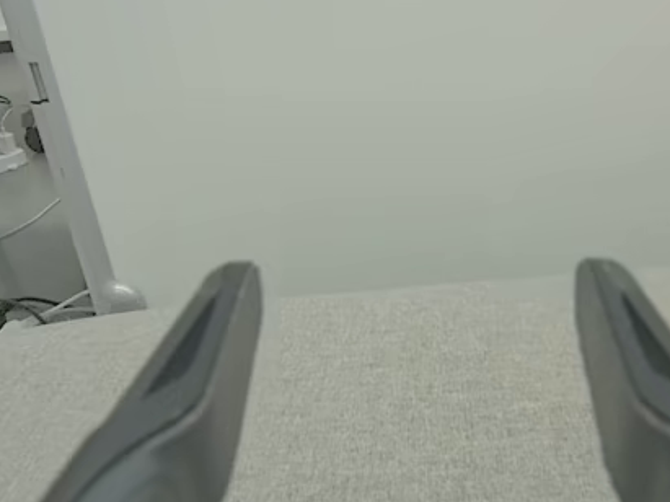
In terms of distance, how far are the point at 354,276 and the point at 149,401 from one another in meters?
0.650

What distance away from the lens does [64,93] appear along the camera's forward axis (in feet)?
2.234

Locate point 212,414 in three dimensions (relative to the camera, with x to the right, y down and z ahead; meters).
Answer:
(-0.013, 0.017, 0.084)

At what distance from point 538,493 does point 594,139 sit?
0.418 meters

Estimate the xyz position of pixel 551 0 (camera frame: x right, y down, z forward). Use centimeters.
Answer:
(16.5, -19.2, 59.3)

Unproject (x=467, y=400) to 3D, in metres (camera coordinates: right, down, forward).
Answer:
(0.058, 0.065, 0.347)

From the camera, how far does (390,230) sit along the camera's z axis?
27.83 inches

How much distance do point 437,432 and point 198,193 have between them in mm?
435

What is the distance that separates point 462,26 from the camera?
2.001 ft

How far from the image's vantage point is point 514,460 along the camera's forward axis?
1.015 feet

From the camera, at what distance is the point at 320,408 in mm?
361

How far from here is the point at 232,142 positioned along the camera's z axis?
68.4 centimetres

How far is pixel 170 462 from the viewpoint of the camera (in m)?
0.077

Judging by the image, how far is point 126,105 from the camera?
680mm

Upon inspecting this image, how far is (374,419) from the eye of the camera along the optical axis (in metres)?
0.346
